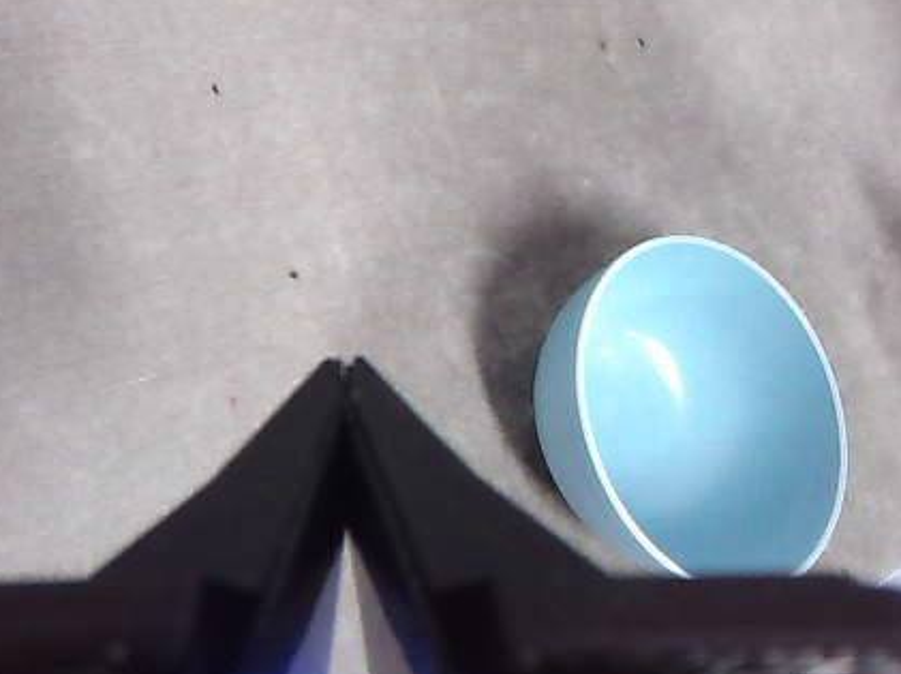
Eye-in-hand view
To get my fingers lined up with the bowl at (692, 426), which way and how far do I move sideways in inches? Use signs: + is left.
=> -5.5
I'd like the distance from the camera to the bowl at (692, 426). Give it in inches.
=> 15.4
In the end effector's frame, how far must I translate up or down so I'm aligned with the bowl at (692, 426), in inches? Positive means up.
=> -6.0
